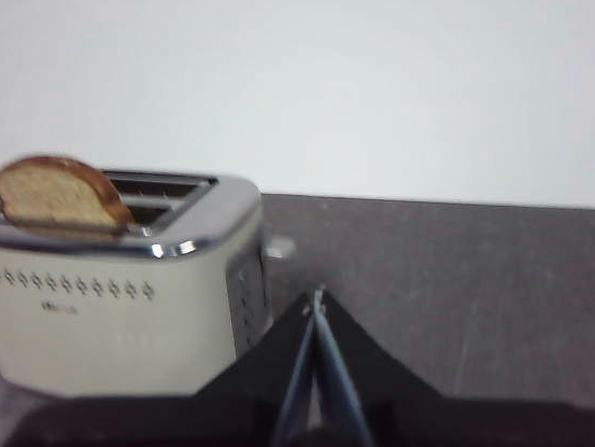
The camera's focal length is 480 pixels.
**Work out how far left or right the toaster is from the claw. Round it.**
Estimate: 13 cm left.

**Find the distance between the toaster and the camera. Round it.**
Close to 36 cm.

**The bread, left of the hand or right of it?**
Left, as far as I can tell.

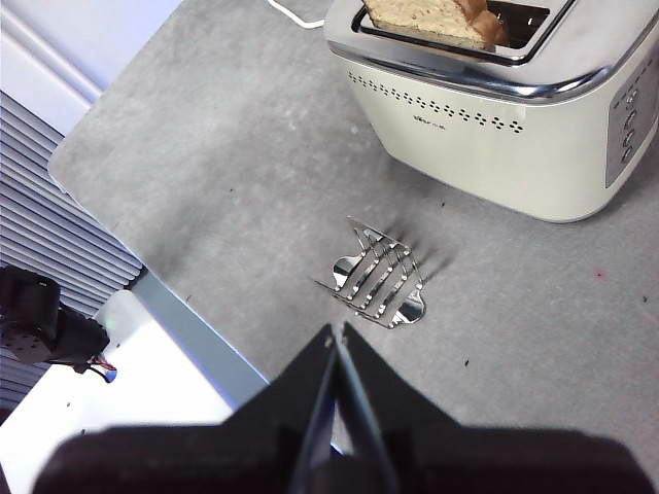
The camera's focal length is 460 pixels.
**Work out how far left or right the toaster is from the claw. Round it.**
Estimate: 13 cm right.

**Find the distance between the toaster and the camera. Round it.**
Close to 30 cm.

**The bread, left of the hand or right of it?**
Right, as far as I can tell.

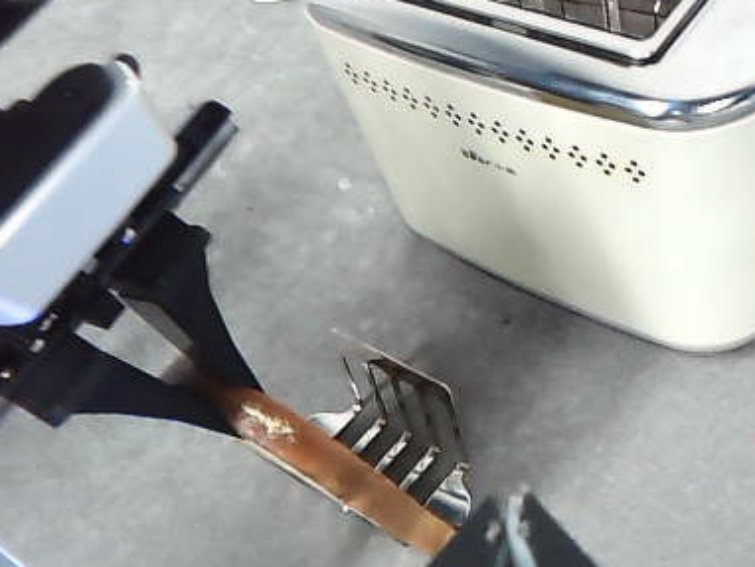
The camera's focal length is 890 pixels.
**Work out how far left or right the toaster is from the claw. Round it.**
Estimate: 3 cm right.

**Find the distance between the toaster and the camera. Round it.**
Close to 34 cm.

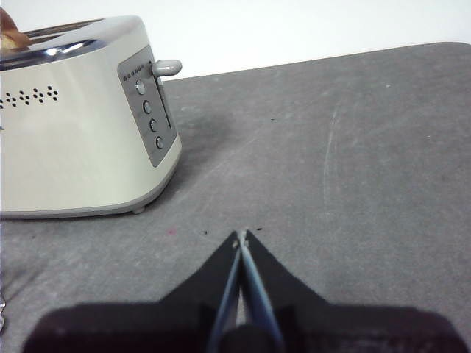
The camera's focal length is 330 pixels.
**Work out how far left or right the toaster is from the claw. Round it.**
Estimate: 14 cm left.

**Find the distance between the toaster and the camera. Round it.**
Close to 31 cm.

